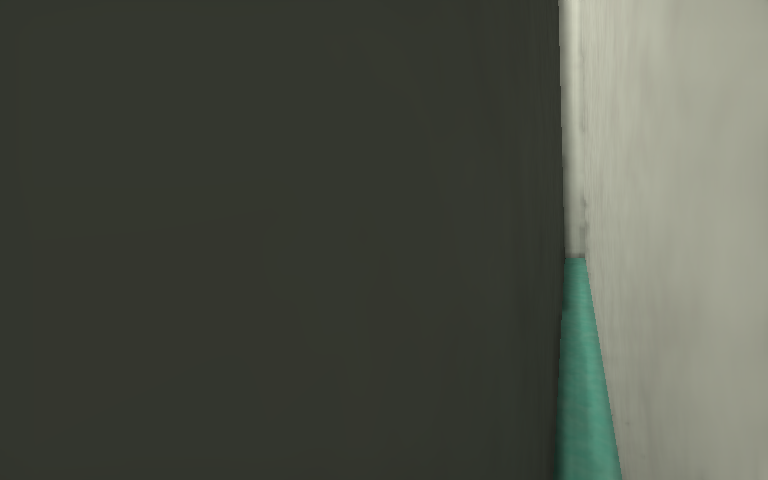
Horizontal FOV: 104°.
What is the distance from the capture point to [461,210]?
16.7 centimetres

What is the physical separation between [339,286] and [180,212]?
4.1cm

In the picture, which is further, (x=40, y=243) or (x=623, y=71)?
(x=623, y=71)

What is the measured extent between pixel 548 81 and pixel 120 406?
1.170 m

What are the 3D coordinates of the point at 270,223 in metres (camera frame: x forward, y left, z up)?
(0.061, 0.023, 0.003)

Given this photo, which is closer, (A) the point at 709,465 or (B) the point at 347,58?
(B) the point at 347,58

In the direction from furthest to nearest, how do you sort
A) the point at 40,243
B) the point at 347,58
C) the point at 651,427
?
the point at 651,427, the point at 347,58, the point at 40,243

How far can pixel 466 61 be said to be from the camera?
0.591ft

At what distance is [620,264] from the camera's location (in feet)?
2.367

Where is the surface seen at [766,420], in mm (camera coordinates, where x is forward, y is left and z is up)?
(184, -232, -110)

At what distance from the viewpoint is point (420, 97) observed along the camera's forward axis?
4.85 inches

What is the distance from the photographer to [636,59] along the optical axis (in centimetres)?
50.9

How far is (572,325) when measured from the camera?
1524 millimetres

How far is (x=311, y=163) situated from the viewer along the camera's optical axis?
2.77 inches

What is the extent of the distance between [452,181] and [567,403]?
47.48 inches

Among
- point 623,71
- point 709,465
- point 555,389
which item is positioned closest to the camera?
point 709,465

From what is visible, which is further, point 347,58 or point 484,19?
point 484,19

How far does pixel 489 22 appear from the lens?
0.236 meters

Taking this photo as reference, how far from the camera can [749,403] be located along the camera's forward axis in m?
0.201

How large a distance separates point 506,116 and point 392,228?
25.1cm

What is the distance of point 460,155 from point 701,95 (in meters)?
0.266

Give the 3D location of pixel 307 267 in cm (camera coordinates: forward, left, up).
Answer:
(6.9, 1.7, -0.6)

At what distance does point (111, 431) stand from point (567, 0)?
3.251 meters
